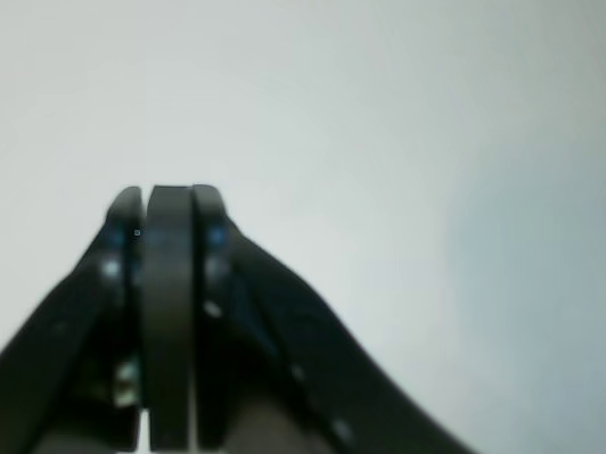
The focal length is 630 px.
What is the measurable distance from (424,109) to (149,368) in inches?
5.84

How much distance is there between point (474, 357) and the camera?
0.188 meters

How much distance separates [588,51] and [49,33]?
18.1 cm

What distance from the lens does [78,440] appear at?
0.245 ft

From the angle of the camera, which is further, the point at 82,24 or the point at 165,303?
the point at 82,24

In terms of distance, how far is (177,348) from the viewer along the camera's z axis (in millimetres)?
92

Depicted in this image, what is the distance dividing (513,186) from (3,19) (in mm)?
183

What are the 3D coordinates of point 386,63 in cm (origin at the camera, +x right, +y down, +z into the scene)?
(2.7, -5.4, 21.8)

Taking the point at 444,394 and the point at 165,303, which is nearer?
the point at 165,303

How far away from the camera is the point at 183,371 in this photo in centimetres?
9.3

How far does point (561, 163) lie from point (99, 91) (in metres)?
0.152

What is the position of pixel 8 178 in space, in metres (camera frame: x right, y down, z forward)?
(-0.098, -0.016, 0.197)

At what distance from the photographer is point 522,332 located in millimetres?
191

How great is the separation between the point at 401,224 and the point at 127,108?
0.098 meters

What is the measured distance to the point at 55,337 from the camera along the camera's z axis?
7.6 centimetres

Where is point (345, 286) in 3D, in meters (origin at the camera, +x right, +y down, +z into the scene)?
(0.012, 0.018, 0.193)

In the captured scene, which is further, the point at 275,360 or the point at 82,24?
the point at 82,24

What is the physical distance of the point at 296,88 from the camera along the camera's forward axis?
0.214 m

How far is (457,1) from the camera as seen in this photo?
224 mm

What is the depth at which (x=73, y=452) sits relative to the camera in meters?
0.073

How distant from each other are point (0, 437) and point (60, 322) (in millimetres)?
22
